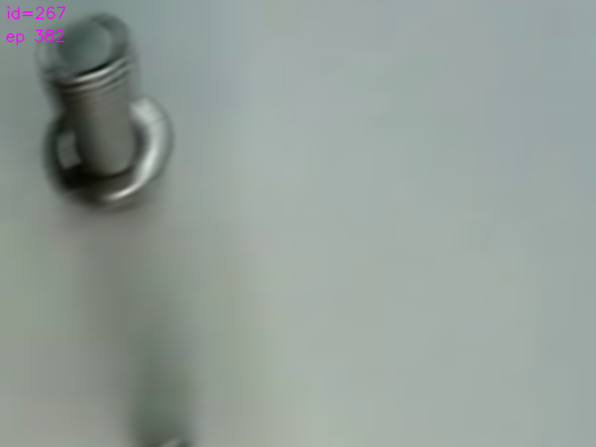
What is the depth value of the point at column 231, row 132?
16.2 centimetres

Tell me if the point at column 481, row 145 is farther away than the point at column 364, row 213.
yes

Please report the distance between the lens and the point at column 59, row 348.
12.6 centimetres

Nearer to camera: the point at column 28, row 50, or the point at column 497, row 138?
the point at column 28, row 50

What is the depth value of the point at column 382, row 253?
16.4 centimetres

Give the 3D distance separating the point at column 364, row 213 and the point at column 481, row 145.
6.9 centimetres

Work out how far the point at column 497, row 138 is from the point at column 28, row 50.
19.4 centimetres

